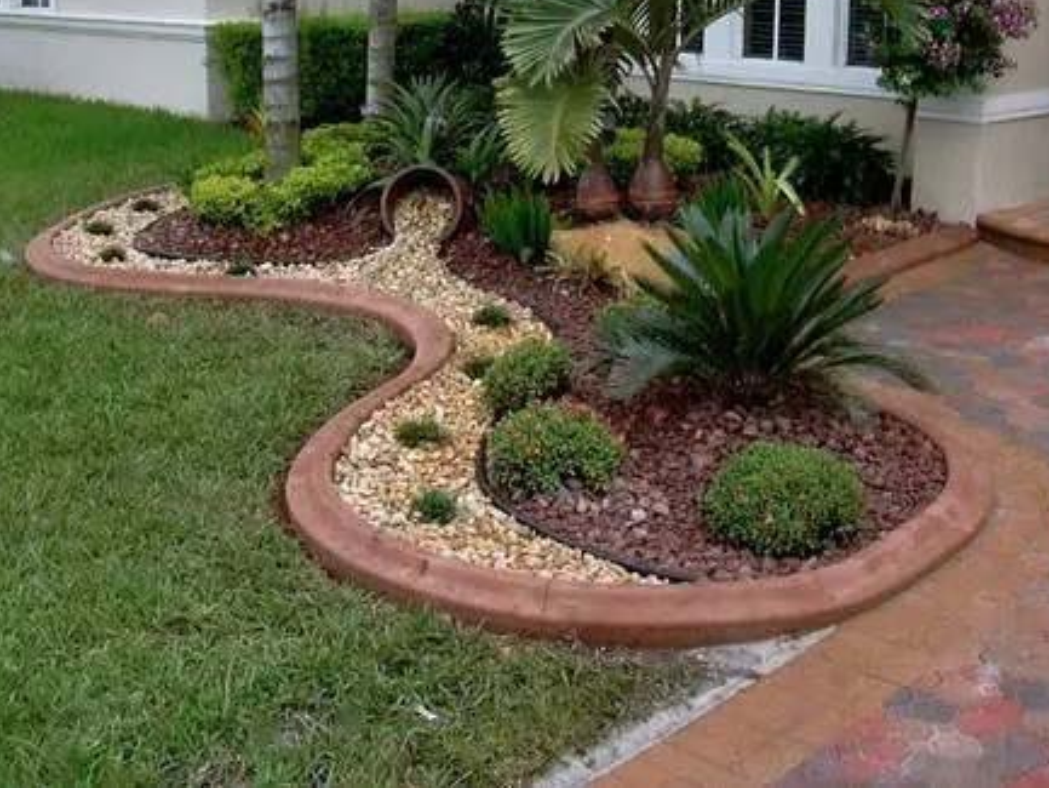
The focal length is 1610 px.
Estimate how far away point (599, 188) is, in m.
8.35
